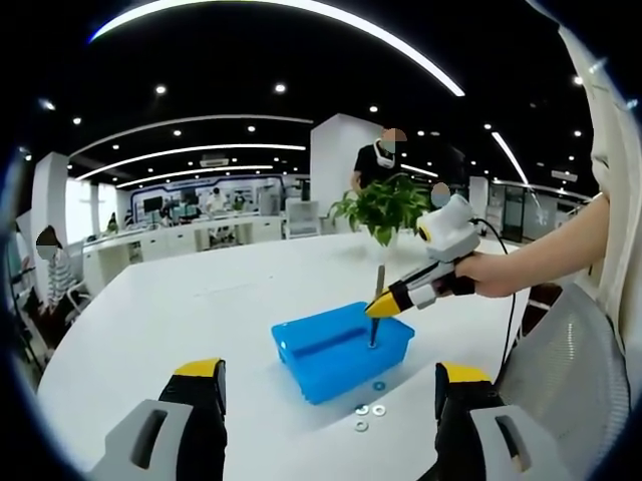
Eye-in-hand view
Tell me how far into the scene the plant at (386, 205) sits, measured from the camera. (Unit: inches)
~27.1 in
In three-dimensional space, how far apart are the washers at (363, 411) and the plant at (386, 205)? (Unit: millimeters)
~628 mm
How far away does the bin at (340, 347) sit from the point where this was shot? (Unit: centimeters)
~31.4 cm
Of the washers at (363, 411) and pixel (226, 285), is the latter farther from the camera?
Yes
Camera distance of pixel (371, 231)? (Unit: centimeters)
~78.1 cm
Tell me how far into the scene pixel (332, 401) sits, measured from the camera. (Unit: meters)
~0.214 m
